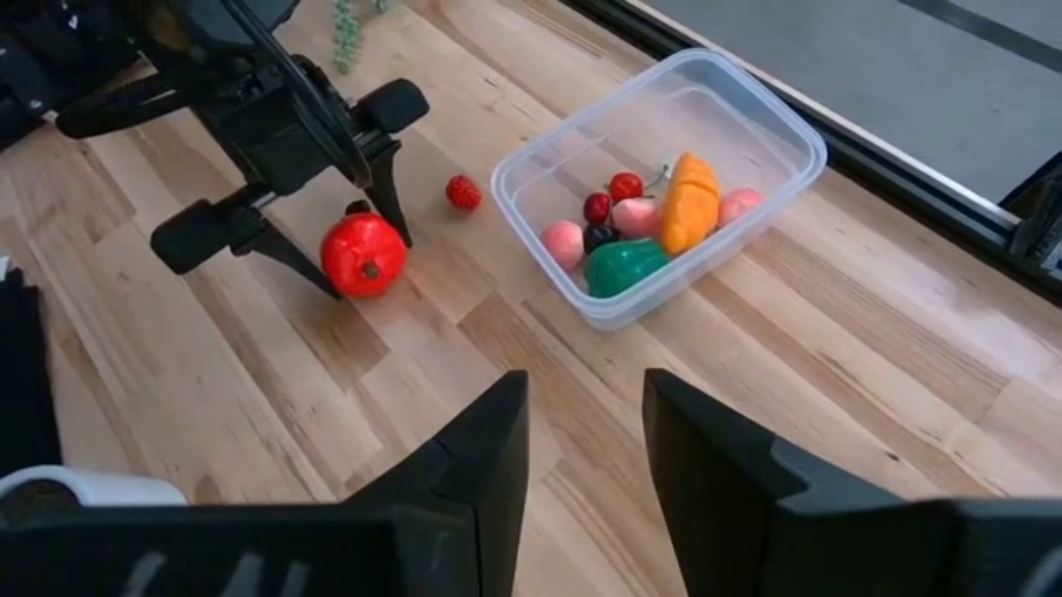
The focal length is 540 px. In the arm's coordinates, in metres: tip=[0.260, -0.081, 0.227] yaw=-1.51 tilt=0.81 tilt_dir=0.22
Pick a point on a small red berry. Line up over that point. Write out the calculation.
Small red berry: at (462, 191)
Going straight down, the gripper lands at: (626, 498)
Gap right in the image ≈ -0.109 m
Gap up in the image ≈ 0.219 m
Image right, in the arm's axes = (cos(yaw), sin(yaw)) = (cos(-1.51), sin(-1.51)) = (0.061, -0.998)
Image up, in the arm's axes = (-sin(yaw), cos(yaw)) = (0.998, 0.061)
Move = gap right × image right + gap up × image up = -0.109 × (0.061, -0.998) + 0.219 × (0.998, 0.061) = (0.212, 0.122) m
New position = tip + move = (0.260, -0.081) + (0.212, 0.122) = (0.472, 0.041) m
Distance to move = √(0.212² + 0.122²) = 0.245 m
Lined up to begin with (within 0.02 m)? 0.245 ≥ 0.02, so no
